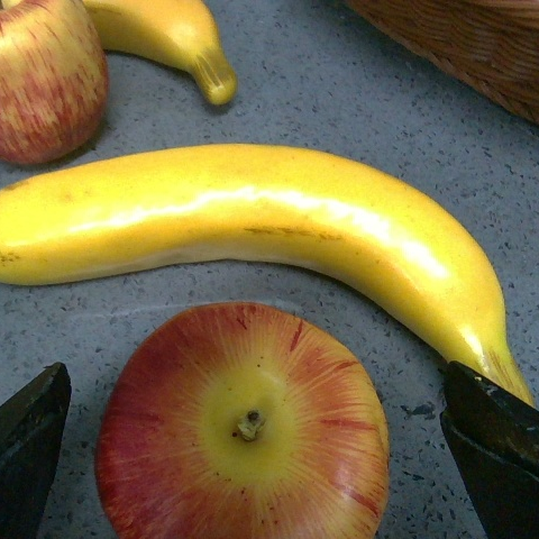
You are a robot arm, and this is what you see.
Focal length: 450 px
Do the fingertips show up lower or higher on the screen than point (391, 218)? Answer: The fingertips are lower in the frame.
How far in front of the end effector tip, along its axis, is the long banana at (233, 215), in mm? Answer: 59 mm ahead.
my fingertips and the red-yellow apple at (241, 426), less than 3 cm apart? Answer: Yes.
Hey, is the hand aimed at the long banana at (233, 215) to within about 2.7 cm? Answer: Yes.
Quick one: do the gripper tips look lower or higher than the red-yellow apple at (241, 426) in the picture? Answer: In the picture, the gripper tips appear higher than the red-yellow apple at (241, 426).
